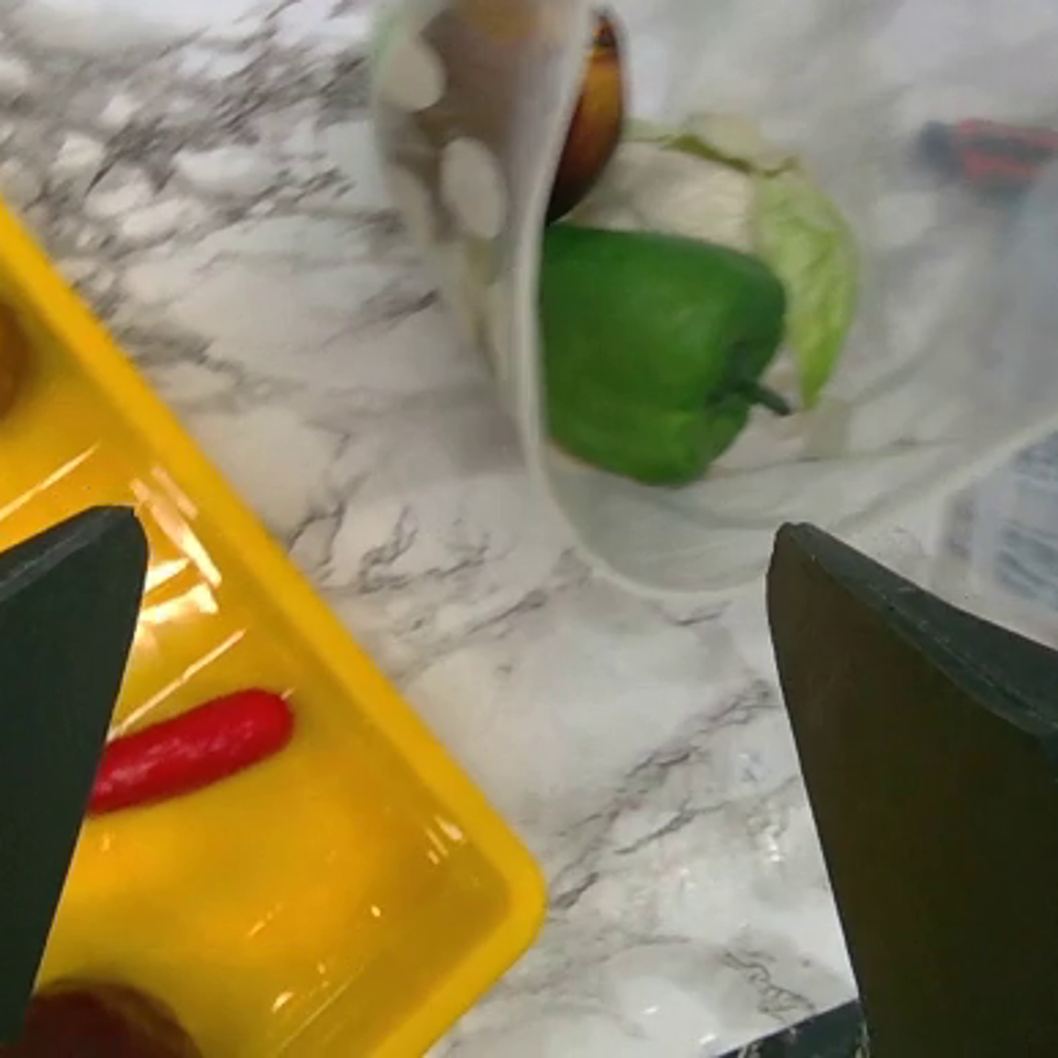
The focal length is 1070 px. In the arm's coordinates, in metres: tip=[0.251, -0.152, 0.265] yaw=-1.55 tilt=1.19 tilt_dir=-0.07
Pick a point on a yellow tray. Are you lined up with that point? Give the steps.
Yellow tray: pixel (329, 900)
Going straight down, the gripper lands at: (339, 661)
Offset right in the picture ≈ 0.003 m
Offset up in the picture ≈ -0.075 m
Picture right, in the arm's axes = (cos(yaw), sin(yaw)) = (cos(-1.55), sin(-1.55)) = (0.021, -1.000)
Picture up, in the arm's axes = (-sin(yaw), cos(yaw)) = (1.000, 0.021)
Move = offset right · picture right + offset up · picture up = 0.003 · (0.021, -1.000) + (-0.075) · (1.000, 0.021) = (-0.075, -0.005) m
New position = tip + move = (0.251, -0.152) + (-0.075, -0.005) = (0.176, -0.157) m
Distance to move = √((-0.075)² + (-0.005)²) = 0.075 m
Lined up (within 0.02 m)? 0.075 ≥ 0.02, so no
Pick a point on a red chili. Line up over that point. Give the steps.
Red chili: pixel (231, 731)
Going straight down, the gripper lands at: (339, 661)
Offset right in the picture ≈ -0.031 m
Offset up in the picture ≈ -0.020 m
Picture right, in the arm's axes = (cos(yaw), sin(yaw)) = (cos(-1.55), sin(-1.55)) = (0.021, -1.000)
Picture up, in the arm's axes = (-sin(yaw), cos(yaw)) = (1.000, 0.021)
Move = offset right · picture right + offset up · picture up = -0.031 · (0.021, -1.000) + (-0.020) · (1.000, 0.021) = (-0.021, 0.031) m
New position = tip + move = (0.251, -0.152) + (-0.021, 0.031) = (0.230, -0.121) m
Distance to move = √((-0.021)² + 0.031²) = 0.037 m
Lined up before the move (within 0.02 m)? 0.037 ≥ 0.02, so no
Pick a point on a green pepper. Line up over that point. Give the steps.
Green pepper: pixel (657, 321)
Going straight down, the gripper lands at: (339, 661)
Offset right in the picture ≈ 0.075 m
Offset up in the picture ≈ 0.083 m
Picture right, in the arm's axes = (cos(yaw), sin(yaw)) = (cos(-1.55), sin(-1.55)) = (0.021, -1.000)
Picture up, in the arm's axes = (-sin(yaw), cos(yaw)) = (1.000, 0.021)
Move = offset right · picture right + offset up · picture up = 0.075 · (0.021, -1.000) + 0.083 · (1.000, 0.021) = (0.085, -0.073) m
New position = tip + move = (0.251, -0.152) + (0.085, -0.073) = (0.336, -0.225) m
Distance to move = √(0.085² + (-0.073)²) = 0.112 m
Lined up before the move (within 0.02 m)? 0.112 ≥ 0.02, so no
